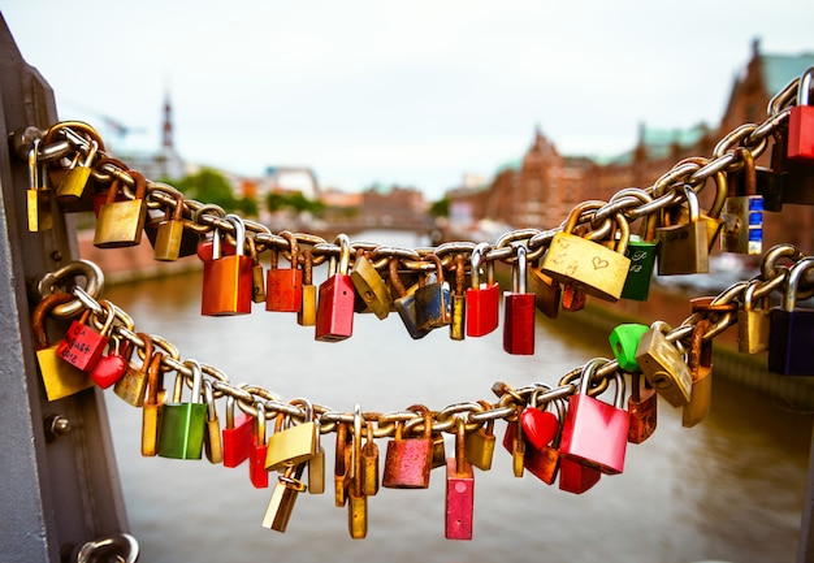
- length estimate for the red padlock seen at (596, 425): 0.068 m
- required jaw opening for the red padlock seen at (596, 425): 0.041 m
- the padlock body seen at (587, 265) camera range: 0.503 m
- physically larger of the green padlock seen at (185, 420), the padlock seen at (356, 485): The padlock
- est. length of the padlock body seen at (587, 265): 0.048 m
- the gold padlock seen at (50, 356) measured length: 0.068 m
